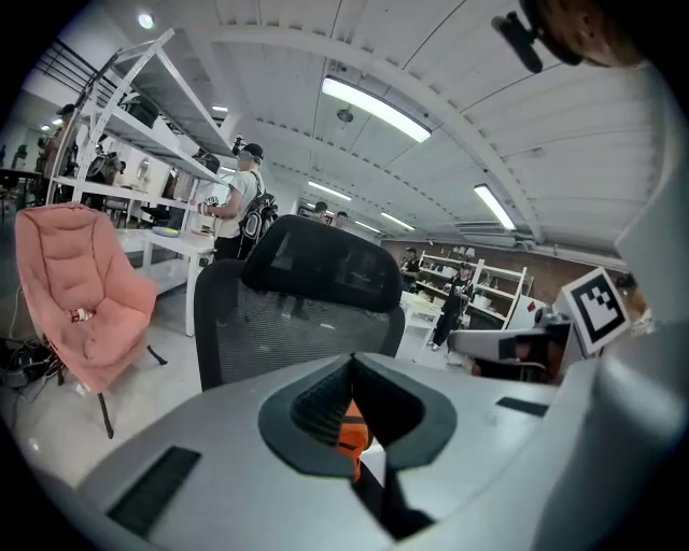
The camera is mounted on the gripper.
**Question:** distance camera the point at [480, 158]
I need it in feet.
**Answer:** 4.5

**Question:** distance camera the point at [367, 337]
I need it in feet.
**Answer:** 1.4

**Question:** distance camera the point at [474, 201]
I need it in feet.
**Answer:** 8.3

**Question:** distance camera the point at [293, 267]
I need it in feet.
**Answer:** 1.0

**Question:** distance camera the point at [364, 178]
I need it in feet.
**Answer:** 11.3

